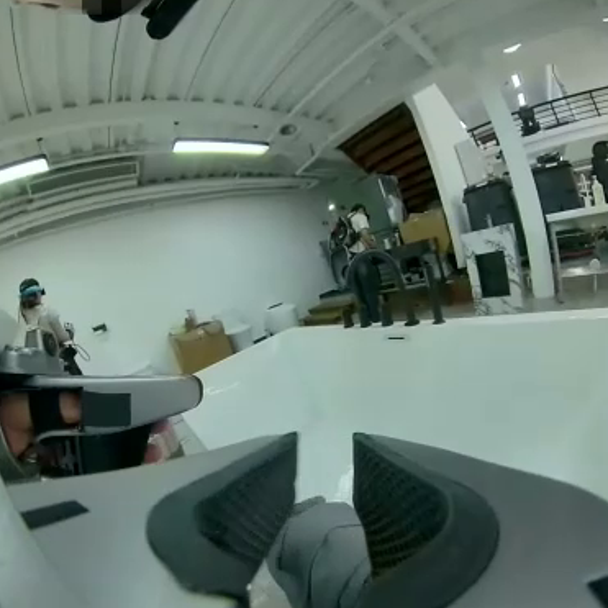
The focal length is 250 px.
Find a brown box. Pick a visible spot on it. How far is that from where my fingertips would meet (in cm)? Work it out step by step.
Where the fingertips would meet: at (314, 435), depth ≈ 10.7 cm
Brown box: at (202, 346), depth ≈ 262.2 cm
Forward = object depth - fingertip depth = 262.2 - 10.7 = 251.5 cm
Right of the fingertips ≈ -143.3 cm
Down from the fingertips ≈ 26.0 cm
Total distance = √(forward² + right² + down²) = √(251.5² + (-143.3)² + 26.0²) = 290.6 cm
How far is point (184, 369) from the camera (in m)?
2.767
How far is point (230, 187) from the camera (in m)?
3.367
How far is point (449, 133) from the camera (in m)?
3.028
